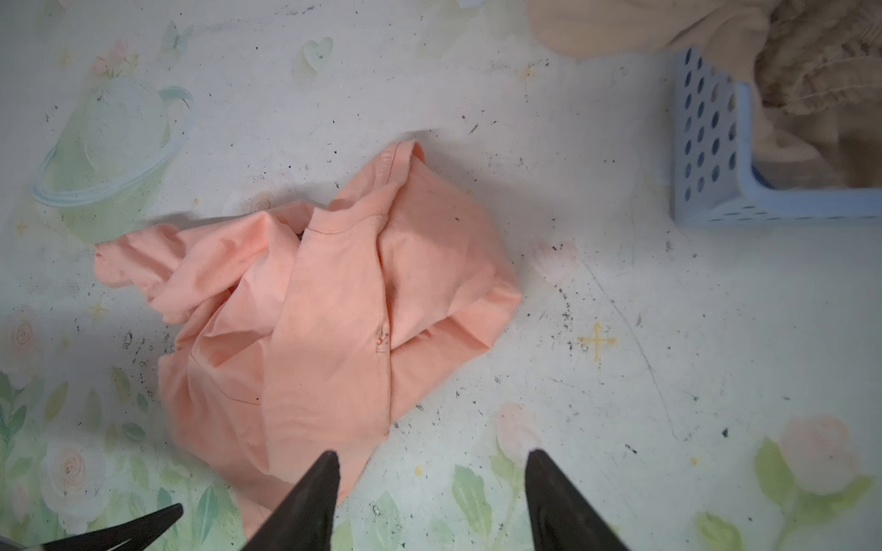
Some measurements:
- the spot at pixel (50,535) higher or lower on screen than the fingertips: lower
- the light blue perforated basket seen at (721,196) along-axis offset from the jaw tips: 0.105 m
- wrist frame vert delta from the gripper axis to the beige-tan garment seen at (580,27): up: 0.131 m
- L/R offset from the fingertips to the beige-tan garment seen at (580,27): right: 0.082 m
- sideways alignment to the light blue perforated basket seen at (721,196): right: 0.156 m
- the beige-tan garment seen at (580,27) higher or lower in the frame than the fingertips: higher
